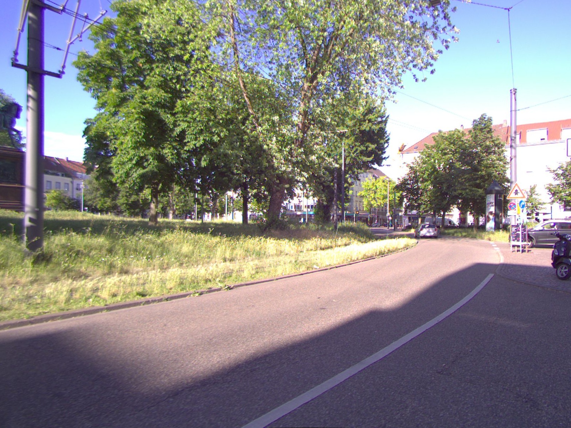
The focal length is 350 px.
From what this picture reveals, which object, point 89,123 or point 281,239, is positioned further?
point 89,123

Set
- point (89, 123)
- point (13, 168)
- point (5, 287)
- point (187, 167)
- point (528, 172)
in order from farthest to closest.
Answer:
point (528, 172)
point (13, 168)
point (89, 123)
point (187, 167)
point (5, 287)

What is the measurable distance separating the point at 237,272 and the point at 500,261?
8.96 metres

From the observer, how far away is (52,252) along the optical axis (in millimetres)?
10202

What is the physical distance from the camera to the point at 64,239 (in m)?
11.2

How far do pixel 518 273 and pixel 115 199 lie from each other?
3227 inches

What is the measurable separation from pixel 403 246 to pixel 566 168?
83.1 feet

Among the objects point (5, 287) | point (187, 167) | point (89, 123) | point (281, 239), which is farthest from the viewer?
point (89, 123)

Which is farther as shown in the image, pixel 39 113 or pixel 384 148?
pixel 384 148

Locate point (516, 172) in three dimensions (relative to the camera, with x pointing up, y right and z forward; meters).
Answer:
(7.88, 45.12, 65.54)

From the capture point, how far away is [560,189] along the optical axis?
3238 centimetres

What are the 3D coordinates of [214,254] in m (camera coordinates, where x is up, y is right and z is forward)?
(-1.38, -2.49, 12.72)

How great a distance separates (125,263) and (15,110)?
32068 millimetres

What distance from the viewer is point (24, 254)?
960 cm

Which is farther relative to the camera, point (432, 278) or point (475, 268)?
point (475, 268)

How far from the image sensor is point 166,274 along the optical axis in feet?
29.2

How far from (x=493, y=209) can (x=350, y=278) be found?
1175 inches

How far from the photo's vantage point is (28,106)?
9.91 m

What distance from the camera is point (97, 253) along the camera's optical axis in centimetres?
1093

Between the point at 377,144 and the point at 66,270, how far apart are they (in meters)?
41.1

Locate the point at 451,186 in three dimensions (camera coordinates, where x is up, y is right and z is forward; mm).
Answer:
(2896, 18276, 37439)

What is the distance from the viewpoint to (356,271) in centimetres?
974

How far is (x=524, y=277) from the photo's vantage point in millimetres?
8369
